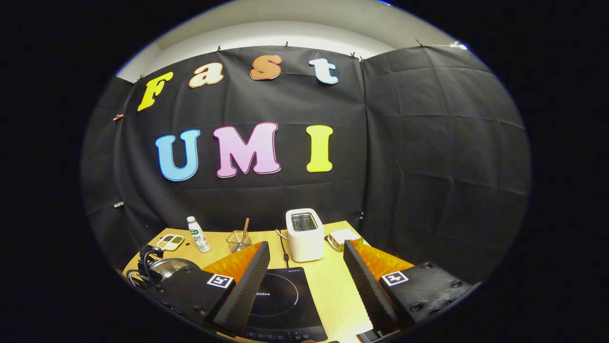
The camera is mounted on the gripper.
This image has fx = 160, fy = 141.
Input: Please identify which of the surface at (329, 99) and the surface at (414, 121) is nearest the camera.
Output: The surface at (414, 121).
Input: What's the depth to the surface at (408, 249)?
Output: 72.6 cm.
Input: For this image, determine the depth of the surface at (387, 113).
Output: 87.4 cm.
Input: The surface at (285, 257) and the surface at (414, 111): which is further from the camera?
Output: The surface at (414, 111).
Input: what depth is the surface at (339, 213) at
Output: 106.9 cm.
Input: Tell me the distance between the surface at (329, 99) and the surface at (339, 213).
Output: 94.2 cm.
